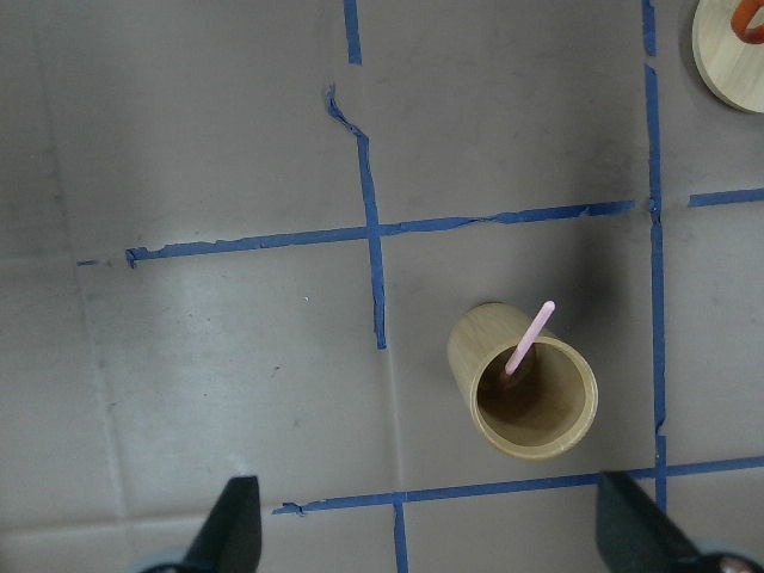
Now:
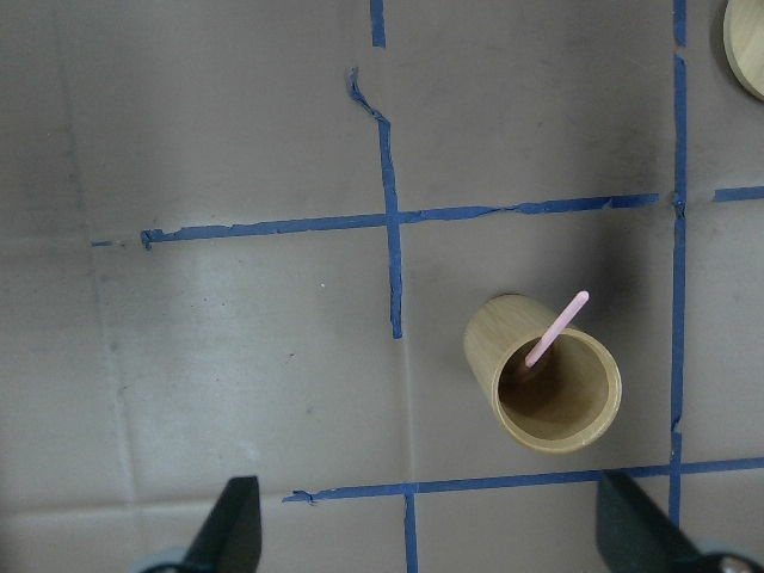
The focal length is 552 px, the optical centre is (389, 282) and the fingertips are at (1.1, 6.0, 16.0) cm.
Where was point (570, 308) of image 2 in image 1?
[540, 317]
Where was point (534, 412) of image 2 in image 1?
[515, 419]
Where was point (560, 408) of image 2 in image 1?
[541, 415]
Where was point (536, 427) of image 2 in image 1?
[517, 434]
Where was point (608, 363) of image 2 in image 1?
[583, 369]
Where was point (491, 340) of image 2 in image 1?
[470, 349]
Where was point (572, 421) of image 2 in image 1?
[552, 428]
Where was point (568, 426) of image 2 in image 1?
[548, 432]
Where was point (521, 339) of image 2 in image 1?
[497, 348]
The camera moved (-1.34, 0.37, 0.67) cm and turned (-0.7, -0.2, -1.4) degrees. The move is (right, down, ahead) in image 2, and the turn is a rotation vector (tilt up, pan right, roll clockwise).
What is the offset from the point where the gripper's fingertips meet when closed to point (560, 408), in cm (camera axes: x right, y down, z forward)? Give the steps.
In image 1: (541, 415)
Lens distortion: small
Corrected for the turn = (541, 415) rotated by (0.7, 0.2, 1.4) degrees = (539, 412)
Disparity in x = 539 - 560 = -21 px
Pixels from centre = 539 - 389 = 150 px
Depth = (focal length * move right - pixels from centre * move ahead) / disparity = (552 * (-1.34) - 150 * 0.67) / (-21) = (-739.68 - 100.5) / (-21) = -840.18 / (-21) = 40.0 cm
Right of the camera = (x - centre x) * depth / focal length = (560 - 389) * 40.0 / 552 = 12.4 cm
Down from the camera = (y - centre y) * depth / focal length = (408 - 282) * 40.0 / 552 = 9.1 cm
From the fingertips = (right, down, depth) - fingertips = (12.4, 9.1, 40.0) - (1.1, 6.0, 16.0) = (11.3, 3.1, 24.0) cm
Between the fingers? no
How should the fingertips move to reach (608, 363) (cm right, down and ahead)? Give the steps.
In image 1: (583, 369)
Lens distortion: small
Corrected for the turn = (583, 369) rotated by (0.7, 0.2, 1.4) degrees = (583, 367)
Disparity in x = 583 - 608 = -25 px
Pixels from centre = 583 - 389 = 194 px
Depth = (focal length * move right - pixels from centre * move ahead) / disparity = (552 * (-1.34) - 194 * 0.67) / (-25) = (-739.68 - 129.98) / (-25) = -869.66 / (-25) = 34.8 cm
Right of the camera = (x - centre x) * depth / focal length = (608 - 389) * 34.8 / 552 = 13.8 cm
Down from the camera = (y - centre y) * depth / focal length = (363 - 282) * 34.8 / 552 = 5.1 cm
From the fingertips = (right, down, depth) - fingertips = (13.8, 5.1, 34.8) - (1.1, 6.0, 16.0) = (12.7, -0.9, 18.8) cm
Between the fingers? no
